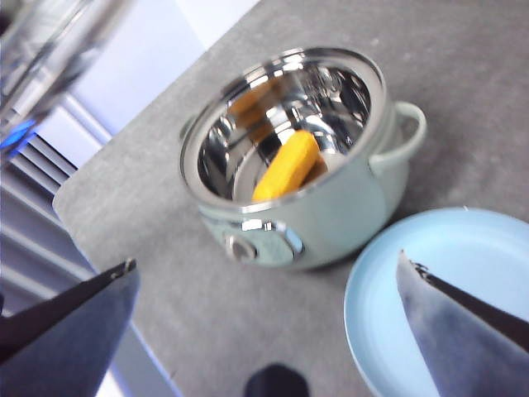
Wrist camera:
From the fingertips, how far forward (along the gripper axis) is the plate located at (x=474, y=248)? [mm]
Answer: about 199 millimeters
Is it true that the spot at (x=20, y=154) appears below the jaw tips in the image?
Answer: no
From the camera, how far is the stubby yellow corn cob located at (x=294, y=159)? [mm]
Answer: about 420 millimeters
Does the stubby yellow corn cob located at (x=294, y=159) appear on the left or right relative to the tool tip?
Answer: right
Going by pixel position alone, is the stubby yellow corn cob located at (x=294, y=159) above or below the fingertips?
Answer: above
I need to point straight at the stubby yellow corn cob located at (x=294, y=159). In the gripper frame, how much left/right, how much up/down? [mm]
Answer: right 27 millimeters / down 40 millimeters
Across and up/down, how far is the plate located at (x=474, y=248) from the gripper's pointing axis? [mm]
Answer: right 194 millimeters / down 102 millimeters
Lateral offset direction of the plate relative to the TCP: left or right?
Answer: right
